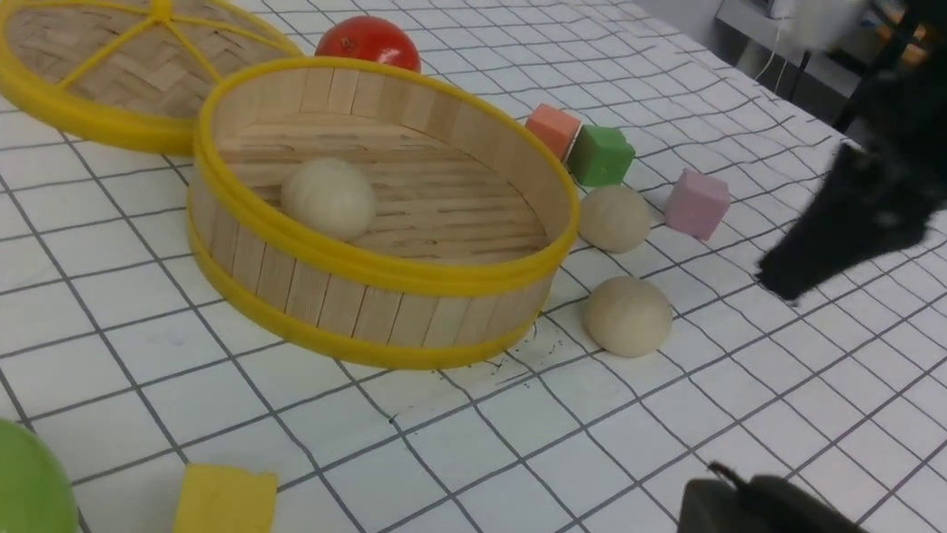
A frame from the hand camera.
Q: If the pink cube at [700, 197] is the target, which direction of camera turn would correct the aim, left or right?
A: Right
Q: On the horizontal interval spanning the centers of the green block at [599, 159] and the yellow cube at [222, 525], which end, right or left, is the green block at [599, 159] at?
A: Right
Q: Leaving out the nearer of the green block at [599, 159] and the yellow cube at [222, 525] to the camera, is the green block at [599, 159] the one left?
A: Yes
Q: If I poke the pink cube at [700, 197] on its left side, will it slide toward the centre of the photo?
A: No
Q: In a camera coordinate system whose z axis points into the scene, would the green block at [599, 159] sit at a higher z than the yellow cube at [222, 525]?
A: Yes
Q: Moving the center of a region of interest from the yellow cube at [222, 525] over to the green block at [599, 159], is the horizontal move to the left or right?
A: Right
